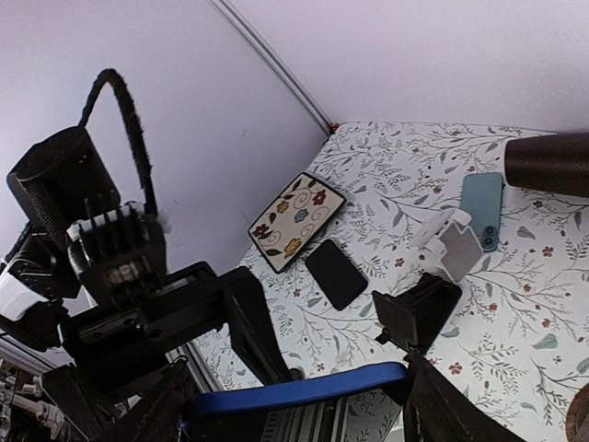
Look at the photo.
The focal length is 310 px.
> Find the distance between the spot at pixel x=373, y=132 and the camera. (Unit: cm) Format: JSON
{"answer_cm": 73.9}
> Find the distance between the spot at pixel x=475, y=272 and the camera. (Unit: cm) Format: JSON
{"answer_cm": 39.0}
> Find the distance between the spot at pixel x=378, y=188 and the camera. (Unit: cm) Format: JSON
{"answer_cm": 61.5}
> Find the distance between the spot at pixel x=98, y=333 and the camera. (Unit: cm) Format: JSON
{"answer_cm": 14.4}
